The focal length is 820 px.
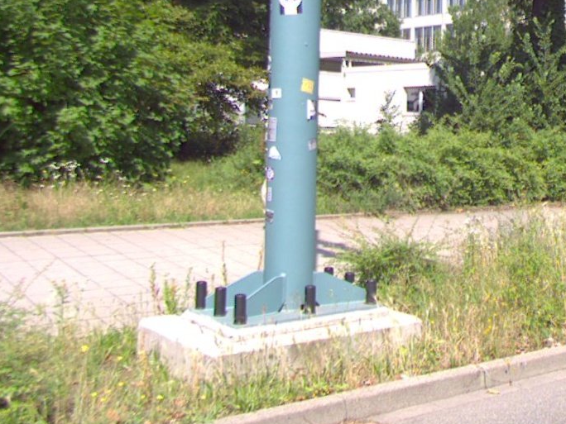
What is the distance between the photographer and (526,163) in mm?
13879

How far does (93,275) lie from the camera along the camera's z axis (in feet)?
26.0

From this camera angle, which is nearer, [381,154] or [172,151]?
[381,154]

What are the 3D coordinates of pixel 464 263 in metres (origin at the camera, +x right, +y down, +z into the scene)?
(1.47, 0.41, 6.58)

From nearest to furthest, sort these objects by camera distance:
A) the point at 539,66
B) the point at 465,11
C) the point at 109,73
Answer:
the point at 109,73, the point at 539,66, the point at 465,11

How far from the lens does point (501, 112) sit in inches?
569

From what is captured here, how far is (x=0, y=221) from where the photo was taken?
10.4m

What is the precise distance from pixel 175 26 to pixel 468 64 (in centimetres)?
726

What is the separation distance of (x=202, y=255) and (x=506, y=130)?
7455 mm

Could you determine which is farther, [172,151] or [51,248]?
[172,151]

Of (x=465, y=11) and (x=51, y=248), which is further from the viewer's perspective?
(x=465, y=11)

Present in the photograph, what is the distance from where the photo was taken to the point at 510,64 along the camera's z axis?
1456cm

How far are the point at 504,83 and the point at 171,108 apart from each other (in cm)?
721

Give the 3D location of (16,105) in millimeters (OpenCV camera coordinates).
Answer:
(-3738, -1513, 12790)

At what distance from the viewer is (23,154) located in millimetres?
12662

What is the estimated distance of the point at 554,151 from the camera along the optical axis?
47.8 feet

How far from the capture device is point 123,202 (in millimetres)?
11578

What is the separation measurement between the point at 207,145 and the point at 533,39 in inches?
609

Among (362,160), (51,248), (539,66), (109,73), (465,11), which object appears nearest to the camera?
(51,248)

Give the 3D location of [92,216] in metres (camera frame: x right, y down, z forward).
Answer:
(-2.29, 0.03, 10.92)

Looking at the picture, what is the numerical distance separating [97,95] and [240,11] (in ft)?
30.5

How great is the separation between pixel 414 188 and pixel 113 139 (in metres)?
4.64

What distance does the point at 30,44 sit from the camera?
41.9 ft
